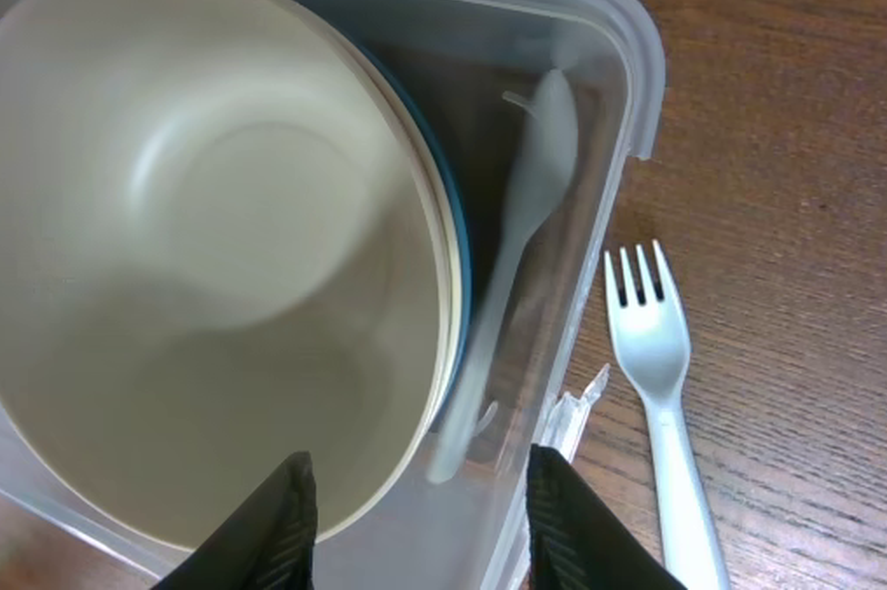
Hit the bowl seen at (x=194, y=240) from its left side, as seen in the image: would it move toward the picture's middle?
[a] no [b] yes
[b]
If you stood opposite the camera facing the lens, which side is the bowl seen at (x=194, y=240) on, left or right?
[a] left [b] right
[b]
